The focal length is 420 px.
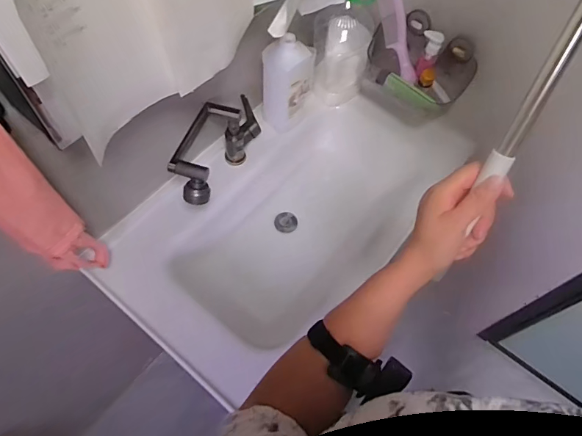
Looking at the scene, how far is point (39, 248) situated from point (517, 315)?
151.2 cm

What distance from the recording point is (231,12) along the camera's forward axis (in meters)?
0.595

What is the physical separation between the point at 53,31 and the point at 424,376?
5.315 ft

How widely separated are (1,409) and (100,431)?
0.452m

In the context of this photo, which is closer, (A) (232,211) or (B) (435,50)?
(B) (435,50)

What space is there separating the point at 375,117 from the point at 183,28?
2.103ft

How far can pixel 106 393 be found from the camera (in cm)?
140.8

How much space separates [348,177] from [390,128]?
0.532 ft

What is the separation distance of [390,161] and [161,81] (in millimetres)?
653

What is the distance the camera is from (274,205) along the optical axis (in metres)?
1.030

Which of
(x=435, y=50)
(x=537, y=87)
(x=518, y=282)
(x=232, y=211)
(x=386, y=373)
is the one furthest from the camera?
(x=518, y=282)

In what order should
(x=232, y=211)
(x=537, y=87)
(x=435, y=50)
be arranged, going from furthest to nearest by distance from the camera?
(x=232, y=211) > (x=435, y=50) > (x=537, y=87)

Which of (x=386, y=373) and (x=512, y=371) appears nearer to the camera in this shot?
(x=386, y=373)

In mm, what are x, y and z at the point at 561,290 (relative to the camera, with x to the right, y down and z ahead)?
(918, 245, 1433)

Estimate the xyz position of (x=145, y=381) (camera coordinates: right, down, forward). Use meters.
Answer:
(-0.528, 0.592, 1.530)

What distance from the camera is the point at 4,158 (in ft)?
1.646

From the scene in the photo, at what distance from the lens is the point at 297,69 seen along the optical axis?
877 millimetres

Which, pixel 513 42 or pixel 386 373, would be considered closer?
pixel 386 373

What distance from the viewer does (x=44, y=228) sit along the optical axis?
0.610 m

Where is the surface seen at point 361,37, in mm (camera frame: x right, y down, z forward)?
(168, -428, 1003)

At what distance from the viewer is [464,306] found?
1.583 m

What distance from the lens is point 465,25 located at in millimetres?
849

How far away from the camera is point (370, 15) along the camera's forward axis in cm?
93.6
